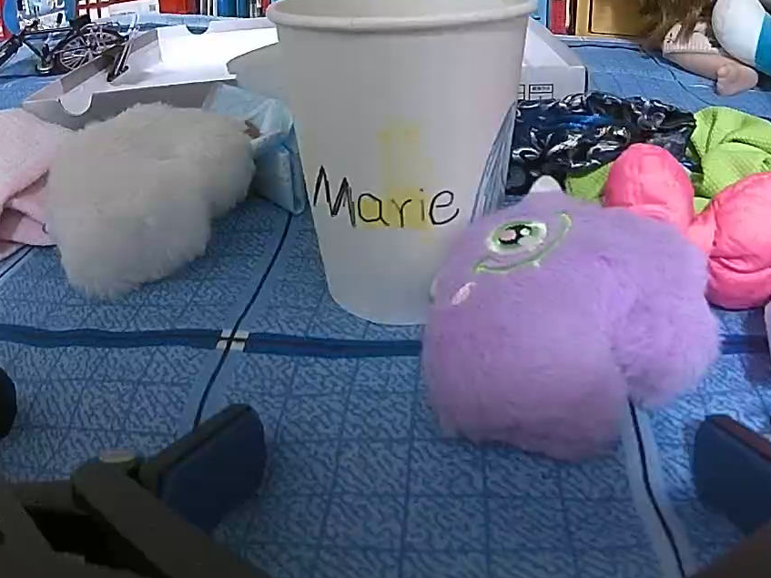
<question>If this photo were mirrored left-to-right, would the purple plush then appear to the right of the pink padded bow?</question>
<answer>yes</answer>
<question>Which of the pink padded bow or the purple plush does not have the other one to its left, from the camera's view?</question>
<answer>the purple plush</answer>
<question>If the picture loses rows of pixels from its bottom, does the pink padded bow outlast the purple plush?</question>
<answer>yes</answer>
